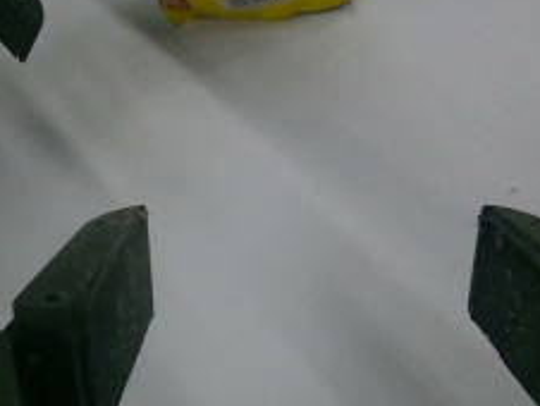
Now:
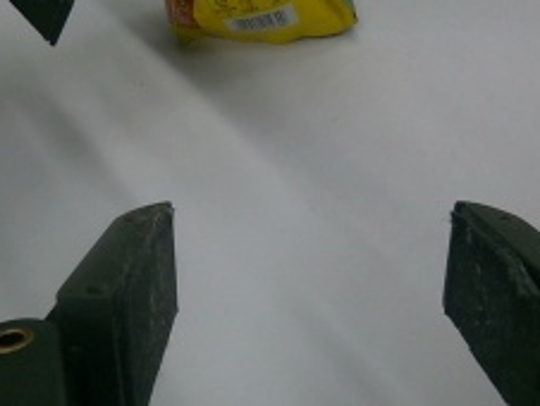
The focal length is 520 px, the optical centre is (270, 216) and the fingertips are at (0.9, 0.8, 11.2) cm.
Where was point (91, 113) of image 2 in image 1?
[71, 110]
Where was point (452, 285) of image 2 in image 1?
[479, 290]
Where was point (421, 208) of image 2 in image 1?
[435, 188]
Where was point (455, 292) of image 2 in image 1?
[482, 297]
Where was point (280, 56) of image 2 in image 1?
[277, 34]
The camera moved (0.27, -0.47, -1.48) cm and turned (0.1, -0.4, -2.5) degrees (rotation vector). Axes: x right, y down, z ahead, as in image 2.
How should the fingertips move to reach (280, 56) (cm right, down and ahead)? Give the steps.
In image 1: (277, 34)
Lens distortion: small
Corrected for the turn = (277, 34) rotated by (-0.1, 0.4, 2.5) degrees = (289, 36)
Parallax in y = 36 − 56 = -20 px
Pixels from centre = 36 − 216 = -180 px
Depth = (focal length × move down − pixels from centre × move ahead) ÷ parallax = (520 × (-0.47) − (-180) × (-1.48)) ÷ (-20) = (-244.4 − 266.4) ÷ (-20) = -510.8 ÷ (-20) = 25.5 cm
Right of the camera = (x − centre x) × depth ÷ focal length = (280 − 270) × 25.5 ÷ 520 = 0.5 cm
Down from the camera = (y − centre y) × depth ÷ focal length = (56 − 216) × 25.5 ÷ 520 = -7.8 cm
Offset = (right, down, depth) − fingertips = (0.5, -7.8, 25.5) − (0.9, 0.8, 11.2) = (-0.4, -8.6, 14.3) cm
Would closing now pinch that exact spot? no
